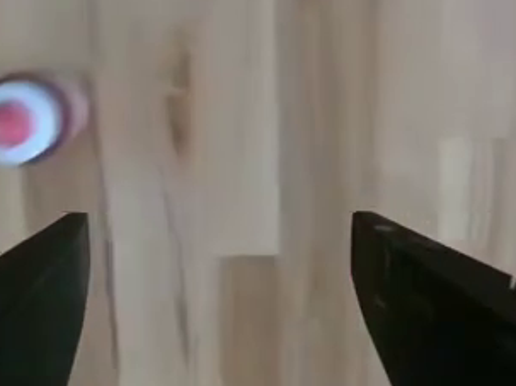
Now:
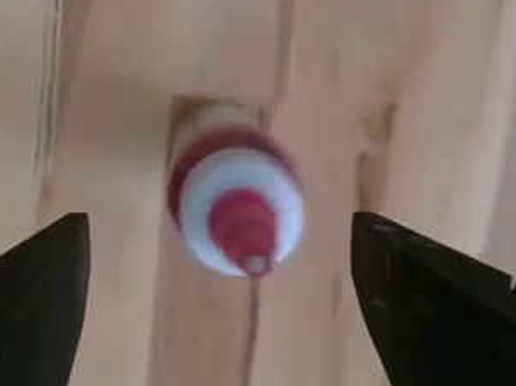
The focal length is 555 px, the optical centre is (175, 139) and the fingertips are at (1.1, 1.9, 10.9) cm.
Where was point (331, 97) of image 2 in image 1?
[137, 57]
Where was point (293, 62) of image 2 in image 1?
[103, 34]
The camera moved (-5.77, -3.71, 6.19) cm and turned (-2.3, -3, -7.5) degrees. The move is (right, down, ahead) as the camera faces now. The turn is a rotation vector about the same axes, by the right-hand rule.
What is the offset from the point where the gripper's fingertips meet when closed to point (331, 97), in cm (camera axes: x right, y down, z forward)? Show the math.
Match in image 1: (137, 57)
Lens distortion: small
With the camera's turn undone = (137, 57) rotated by (2.3, 3, 7.5) degrees = (178, 32)
Shift in x = 178 − 331 = -153 px
Pixels from centre = 178 − 175 = 3 px
Depth = (focal length × move right − pixels from centre × move ahead) ÷ shift = (555 × (-5.77) − 3 × 6.19) ÷ (-153) = (-3202.35 − 18.57) ÷ (-153) = -3220.92 ÷ (-153) = 21.1 cm
Right of the camera = (x − centre x) × depth ÷ focal length = (331 − 175) × 21.1 ÷ 555 = 5.9 cm
Down from the camera = (y − centre y) × depth ÷ focal length = (97 − 139) × 21.1 ÷ 555 = -1.6 cm
Offset = (right, down, depth) − fingertips = (5.9, -1.6, 21.1) − (1.1, 1.9, 10.9) = (4.8, -3.5, 10.2) cm
Between the fingers? no
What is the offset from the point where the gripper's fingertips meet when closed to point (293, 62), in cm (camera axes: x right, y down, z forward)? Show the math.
Match in image 1: (103, 34)
Lens distortion: small
With the camera's turn undone = (103, 34) rotated by (2.3, 3, 7.5) degrees = (148, 5)
Shift in x = 148 − 293 = -145 px
Pixels from centre = 148 − 175 = -27 px
Depth = (focal length × move right − pixels from centre × move ahead) ÷ shift = (555 × (-5.77) − (-27) × 6.19) ÷ (-145) = (-3202.35 − (-167.13)) ÷ (-145) = -3035.22 ÷ (-145) = 20.9 cm
Right of the camera = (x − centre x) × depth ÷ focal length = (293 − 175) × 20.9 ÷ 555 = 4.4 cm
Down from the camera = (y − centre y) × depth ÷ focal length = (62 − 139) × 20.9 ÷ 555 = -2.9 cm
Offset = (right, down, depth) − fingertips = (4.4, -2.9, 20.9) − (1.1, 1.9, 10.9) = (3.3, -4.8, 10.0) cm
Between the fingers? no
